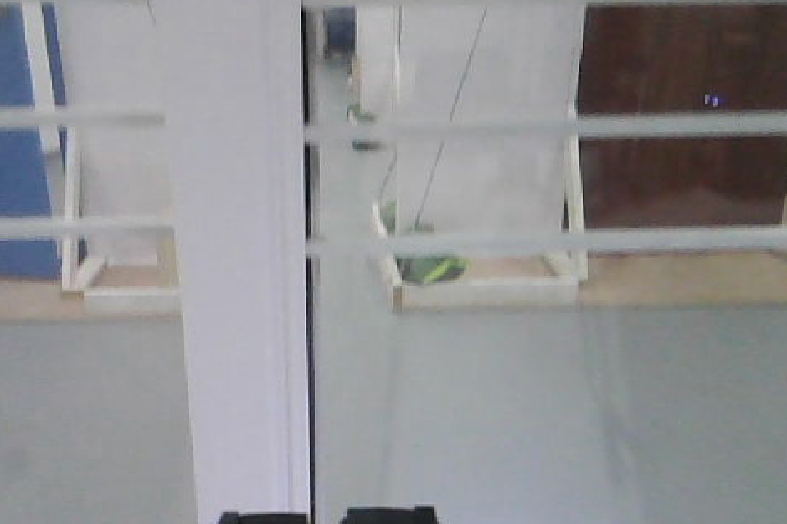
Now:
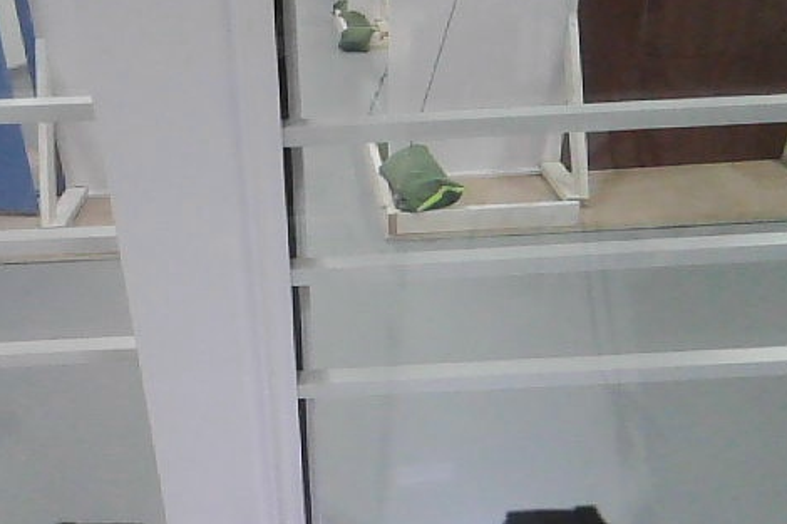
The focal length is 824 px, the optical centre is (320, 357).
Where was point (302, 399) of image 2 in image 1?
[311, 268]
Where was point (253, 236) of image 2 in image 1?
[276, 98]
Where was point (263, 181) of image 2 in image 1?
[287, 47]
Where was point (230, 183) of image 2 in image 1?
[259, 48]
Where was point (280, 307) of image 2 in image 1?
[296, 166]
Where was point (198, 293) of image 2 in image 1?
[227, 151]
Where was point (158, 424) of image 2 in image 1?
[186, 278]
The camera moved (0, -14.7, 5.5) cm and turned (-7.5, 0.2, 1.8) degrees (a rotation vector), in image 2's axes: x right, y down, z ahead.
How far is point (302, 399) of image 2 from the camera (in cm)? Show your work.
In image 1: (311, 268)
Lens distortion: small
Corrected for the turn = (311, 268) rotated by (7.5, -0.2, -1.8) degrees = (303, 157)
Shift in y = 157 - 399 = -242 px
Pixels from centre = 157 - 357 = -200 px
Depth = (focal length × move down - pixels from centre × move ahead) / shift = (824 × (-14.7) - (-200) × 5.5) / (-242) = (-12112.8 - (-1100)) / (-242) = -11012.8 / (-242) = 45.5 cm
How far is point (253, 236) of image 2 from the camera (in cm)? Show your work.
In image 1: (276, 98)
Lens distortion: small
Corrected for the turn = (276, 98) rotated by (7.5, -0.2, -1.8) degrees = (260, -25)
Shift in y = -25 - 236 = -261 px
Pixels from centre = -25 - 357 = -382 px
Depth = (focal length × move down - pixels from centre × move ahead) / shift = (824 × (-14.7) - (-382) × 5.5) / (-261) = (-12112.8 - (-2101)) / (-261) = -10011.8 / (-261) = 38.4 cm
